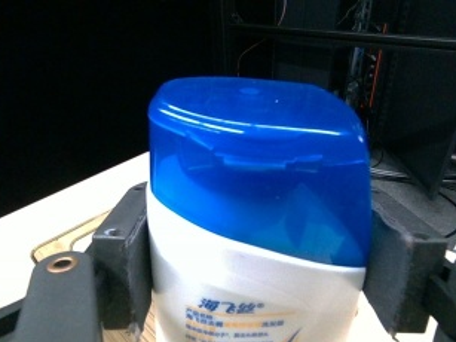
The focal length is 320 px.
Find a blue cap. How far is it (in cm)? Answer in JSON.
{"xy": [259, 147], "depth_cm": 6.0}
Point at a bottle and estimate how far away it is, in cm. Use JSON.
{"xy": [259, 211], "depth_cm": 6.4}
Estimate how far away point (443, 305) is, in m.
0.065
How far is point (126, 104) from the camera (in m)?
0.979
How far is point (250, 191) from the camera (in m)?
0.063
